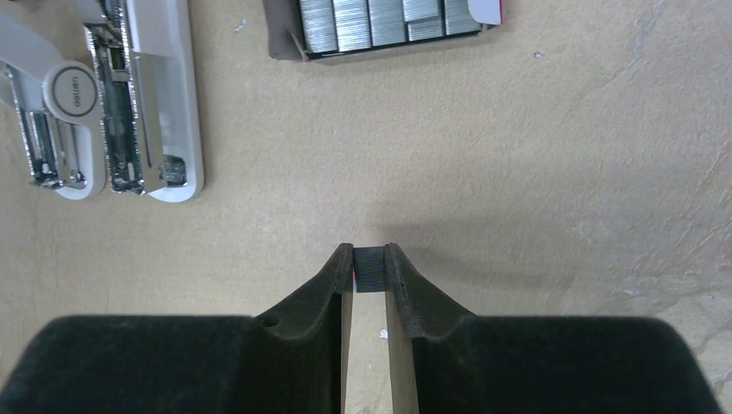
<question>Tell me whether the point at (54, 192) is closer to the camera than the point at (670, 190). Reply YES or NO.</question>
<answer>NO</answer>
<question>I'd like to know which is nearer the camera: the point at (361, 388) or the point at (690, 272).</question>
<answer>the point at (690, 272)</answer>
<question>Report the depth value at the point at (561, 105). I need it in m.</question>
<answer>0.142 m</answer>
